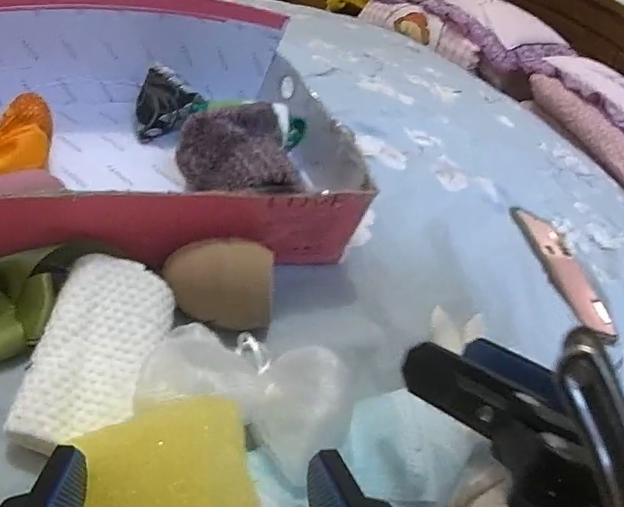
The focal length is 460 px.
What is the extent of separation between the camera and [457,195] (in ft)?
1.23

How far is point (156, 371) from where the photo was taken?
0.13m

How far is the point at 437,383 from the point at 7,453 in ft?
0.48

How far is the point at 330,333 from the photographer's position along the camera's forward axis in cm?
21.6

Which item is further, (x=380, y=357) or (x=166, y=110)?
(x=166, y=110)

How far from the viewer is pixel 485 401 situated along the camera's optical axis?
12.5cm

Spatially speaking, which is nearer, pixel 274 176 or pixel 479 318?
pixel 274 176

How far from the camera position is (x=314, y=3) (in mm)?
2861

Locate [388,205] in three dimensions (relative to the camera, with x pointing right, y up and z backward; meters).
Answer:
(0.055, 0.035, -0.317)

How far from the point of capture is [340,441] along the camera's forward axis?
14.4 centimetres

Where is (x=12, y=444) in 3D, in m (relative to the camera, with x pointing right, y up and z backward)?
(-0.100, -0.063, -0.119)

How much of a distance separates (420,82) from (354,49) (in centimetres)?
15.7

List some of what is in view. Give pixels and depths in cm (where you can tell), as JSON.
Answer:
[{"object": "clear plastic bag", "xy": [272, 384]}, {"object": "pink box", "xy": [78, 229], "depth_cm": 16.1}, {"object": "tan pouch", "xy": [224, 282], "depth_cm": 18.0}, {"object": "white knitted roll", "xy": [95, 363], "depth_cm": 13.6}, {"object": "orange bow", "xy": [6, 136], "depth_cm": 19.2}]

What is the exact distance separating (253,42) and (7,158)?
0.19 meters

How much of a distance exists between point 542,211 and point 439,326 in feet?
1.16

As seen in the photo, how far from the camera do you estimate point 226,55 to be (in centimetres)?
30.2

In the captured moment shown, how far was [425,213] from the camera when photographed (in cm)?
33.0

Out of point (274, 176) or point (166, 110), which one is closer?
point (274, 176)
